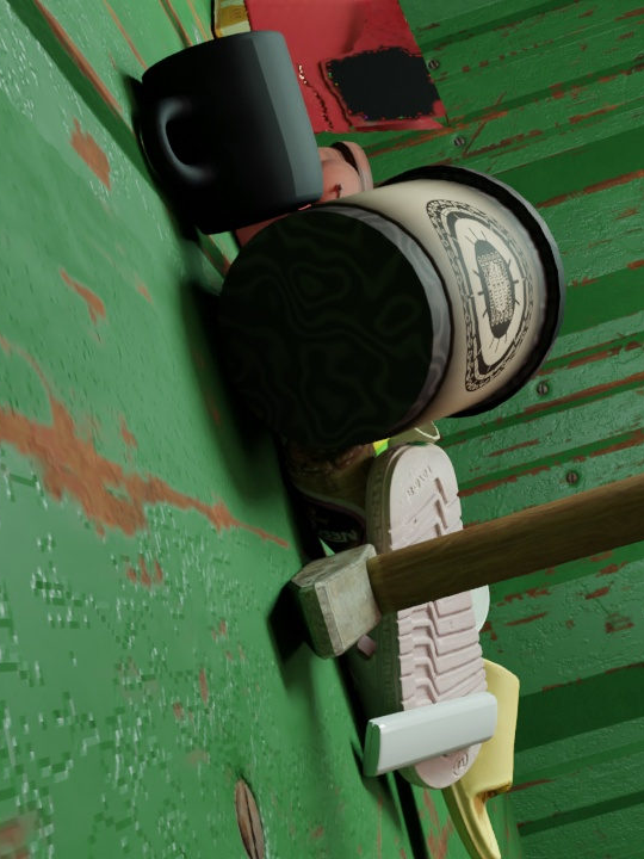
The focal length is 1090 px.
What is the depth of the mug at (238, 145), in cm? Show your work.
Opposite edges: (198, 44), (252, 225)
True size ≈ 10.6 cm
Apparent size = √((252 − 198)² + (225 − 44)²) = 189 px
Distance = focal length × true size ÷ apparent size = 1090 × 10.6 ÷ 189 = 61.1 cm
